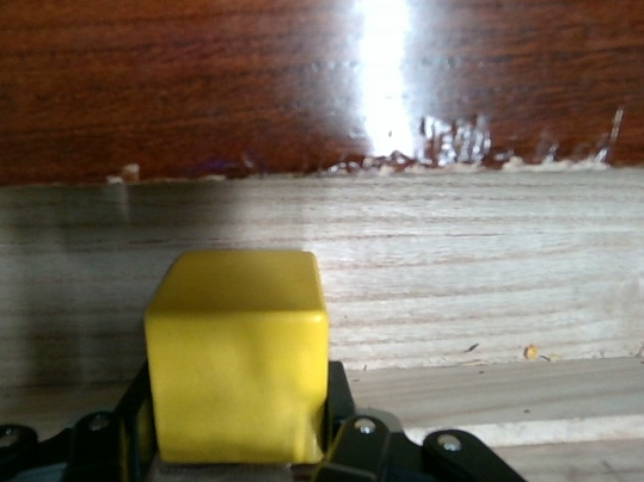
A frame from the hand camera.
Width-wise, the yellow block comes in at 4.8 centimetres.
